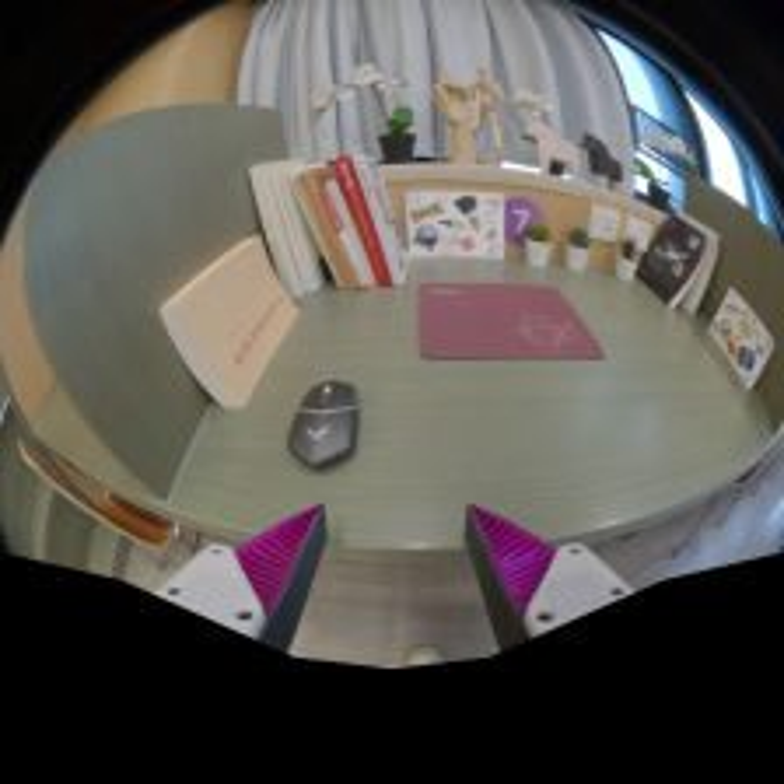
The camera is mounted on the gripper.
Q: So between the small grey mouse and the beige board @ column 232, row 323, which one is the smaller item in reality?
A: small grey mouse
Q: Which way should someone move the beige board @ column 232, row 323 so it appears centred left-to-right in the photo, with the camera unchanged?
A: right
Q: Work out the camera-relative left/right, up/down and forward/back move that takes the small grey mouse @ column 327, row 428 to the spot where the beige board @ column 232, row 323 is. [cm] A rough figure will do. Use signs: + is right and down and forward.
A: [-14, -12, 6]
